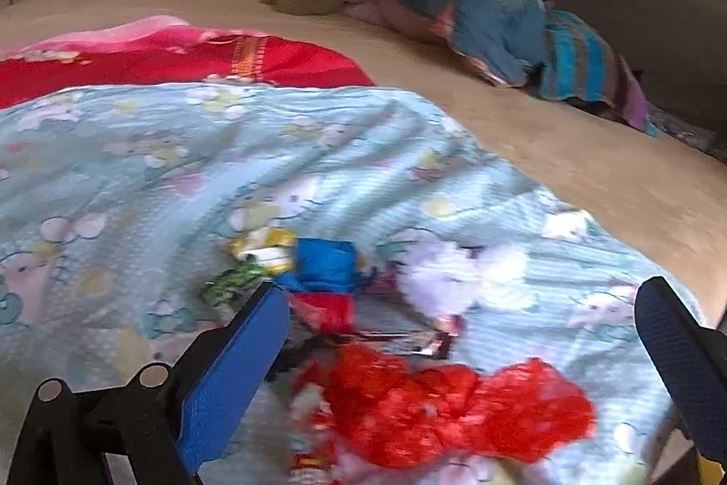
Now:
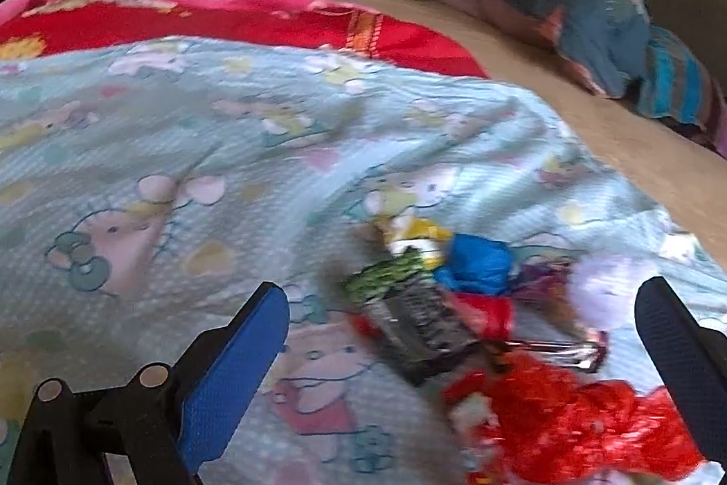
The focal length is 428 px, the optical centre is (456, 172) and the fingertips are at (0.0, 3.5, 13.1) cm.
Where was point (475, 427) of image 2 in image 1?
[308, 414]
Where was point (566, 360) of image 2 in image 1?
[405, 348]
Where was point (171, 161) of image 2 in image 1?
[66, 203]
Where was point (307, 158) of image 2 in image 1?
[174, 186]
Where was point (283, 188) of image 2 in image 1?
[150, 215]
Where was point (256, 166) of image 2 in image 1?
[132, 199]
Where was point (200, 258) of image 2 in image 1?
[85, 283]
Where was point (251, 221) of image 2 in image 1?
[123, 247]
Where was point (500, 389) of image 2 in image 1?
[332, 379]
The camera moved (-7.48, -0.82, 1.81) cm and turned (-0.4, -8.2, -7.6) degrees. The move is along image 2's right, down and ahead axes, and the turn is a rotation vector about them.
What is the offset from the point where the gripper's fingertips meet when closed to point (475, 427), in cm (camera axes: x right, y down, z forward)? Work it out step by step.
Match in image 1: (308, 414)
Lens distortion: too large to triangulate
Depth by eye: about 18.2 cm
Right of the camera: about 0.9 cm
Down from the camera: about 12.4 cm
From the fingertips = (right, down, depth) - fingertips = (0.9, 12.4, 18.2) - (0.0, 3.5, 13.1) = (0.9, 8.9, 5.1) cm
If I closed now, would that point be between the fingertips? no
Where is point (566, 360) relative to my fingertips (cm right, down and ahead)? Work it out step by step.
Match in image 1: (405, 348)
Lens distortion: too large to triangulate
Depth by eye: about 22.9 cm
Right of the camera: about 6.5 cm
Down from the camera: about 11.1 cm
From the fingertips = (right, down, depth) - fingertips = (6.5, 11.1, 22.9) - (0.0, 3.5, 13.1) = (6.5, 7.6, 9.8) cm
If I closed now, would that point be between the fingertips? no
